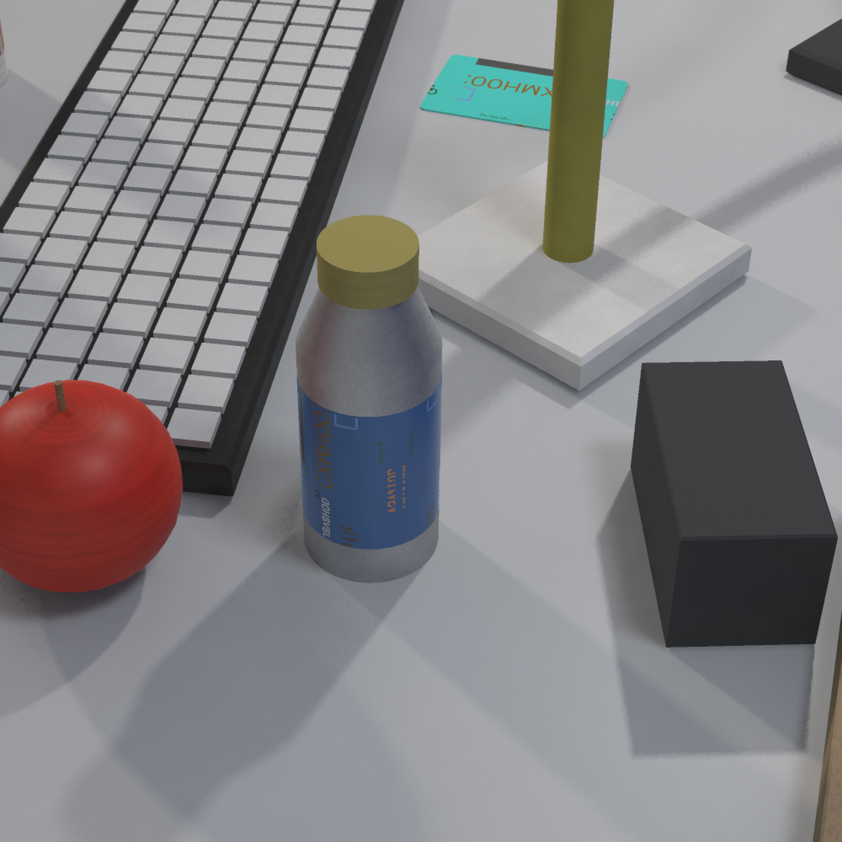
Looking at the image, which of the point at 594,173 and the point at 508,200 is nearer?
the point at 594,173

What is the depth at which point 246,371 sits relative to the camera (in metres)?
0.64

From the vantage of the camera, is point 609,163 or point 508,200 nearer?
point 508,200

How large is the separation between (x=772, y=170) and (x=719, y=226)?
0.174ft

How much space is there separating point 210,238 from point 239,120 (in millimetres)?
91

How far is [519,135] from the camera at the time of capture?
800 mm

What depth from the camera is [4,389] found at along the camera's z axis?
63.4 centimetres

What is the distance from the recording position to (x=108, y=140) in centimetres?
76.1

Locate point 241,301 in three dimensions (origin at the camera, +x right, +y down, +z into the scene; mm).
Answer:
(-67, -44, 672)

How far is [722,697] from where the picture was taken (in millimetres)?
545

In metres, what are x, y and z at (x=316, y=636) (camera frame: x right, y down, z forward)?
(-0.033, 0.067, 0.563)

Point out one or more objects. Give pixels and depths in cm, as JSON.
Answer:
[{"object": "bottle", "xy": [370, 405], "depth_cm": 53.5}, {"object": "keyboard", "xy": [186, 210], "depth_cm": 71.9}]

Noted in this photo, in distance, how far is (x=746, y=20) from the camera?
88.7 cm

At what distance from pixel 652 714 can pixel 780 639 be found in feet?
0.17

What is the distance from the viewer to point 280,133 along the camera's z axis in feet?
2.52

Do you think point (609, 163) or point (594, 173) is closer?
point (594, 173)

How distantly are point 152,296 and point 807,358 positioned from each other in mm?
247

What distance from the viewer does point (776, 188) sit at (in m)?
0.77
